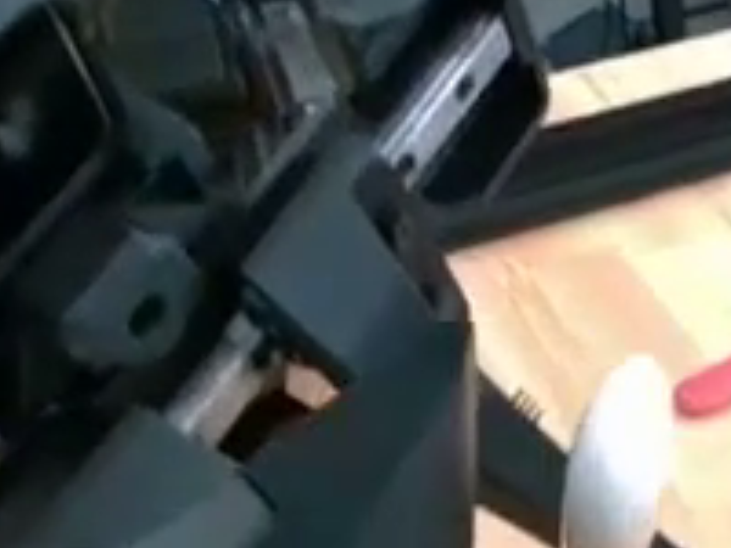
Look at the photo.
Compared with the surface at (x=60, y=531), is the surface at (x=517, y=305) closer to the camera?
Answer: No.
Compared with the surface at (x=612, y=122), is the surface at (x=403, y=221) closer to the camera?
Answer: Yes.
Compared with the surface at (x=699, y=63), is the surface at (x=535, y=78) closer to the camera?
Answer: Yes.
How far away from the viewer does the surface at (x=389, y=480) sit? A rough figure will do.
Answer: 7 centimetres.
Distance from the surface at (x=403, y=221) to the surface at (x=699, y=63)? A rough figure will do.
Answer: 58 centimetres.
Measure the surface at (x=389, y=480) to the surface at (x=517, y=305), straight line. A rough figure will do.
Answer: 49 centimetres.
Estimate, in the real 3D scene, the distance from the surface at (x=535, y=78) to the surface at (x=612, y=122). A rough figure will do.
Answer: 45 centimetres.
